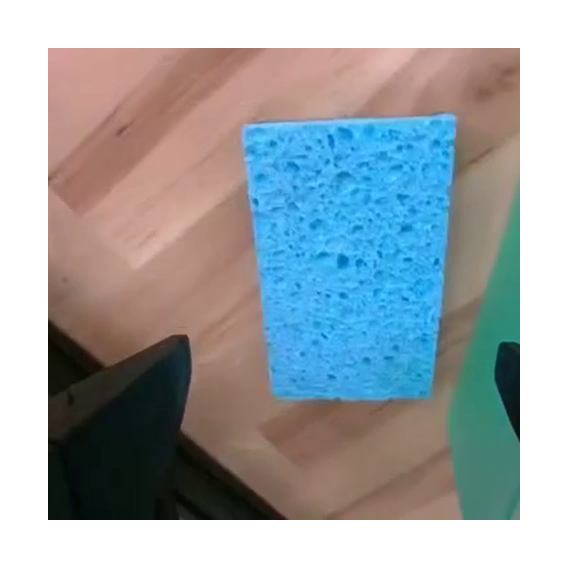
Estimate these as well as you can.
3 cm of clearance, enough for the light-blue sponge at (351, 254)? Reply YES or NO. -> NO.
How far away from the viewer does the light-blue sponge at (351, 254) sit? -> The depth is 14.1 cm.
